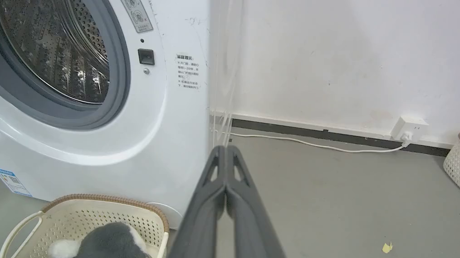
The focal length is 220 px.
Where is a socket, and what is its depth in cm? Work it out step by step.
Location: (412, 124)
Edge pixels: (394, 126), (425, 131)
Size in pixels = √((425 − 394)² + (131 − 126)²) = 31 px
Actual size ≈ 11.3 cm
Depth = focal length × actual size ÷ size in pixels = 220 × 11.3 ÷ 31 = 80.2 cm
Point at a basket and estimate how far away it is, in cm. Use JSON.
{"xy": [77, 212], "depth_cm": 53.2}
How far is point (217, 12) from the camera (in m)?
0.28
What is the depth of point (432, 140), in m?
0.86
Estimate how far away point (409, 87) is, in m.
0.76
